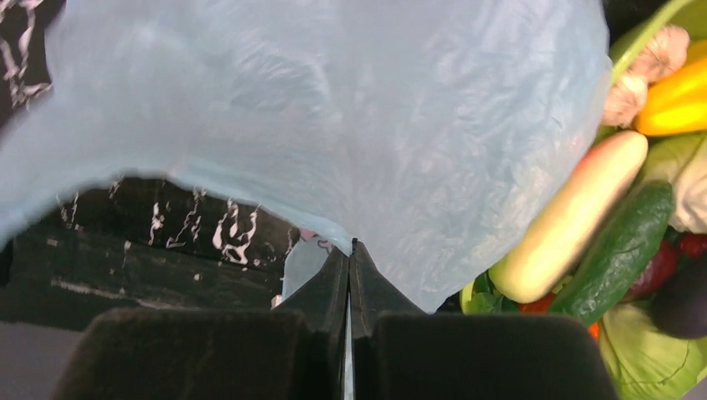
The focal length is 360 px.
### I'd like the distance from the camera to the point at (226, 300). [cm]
39.7 cm

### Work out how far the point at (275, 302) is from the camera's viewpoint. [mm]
398 mm

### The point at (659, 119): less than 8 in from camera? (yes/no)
no

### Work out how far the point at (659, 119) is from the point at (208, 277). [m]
0.463 m

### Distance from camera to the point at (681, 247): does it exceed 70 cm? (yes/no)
no

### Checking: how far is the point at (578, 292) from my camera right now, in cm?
31.0 cm

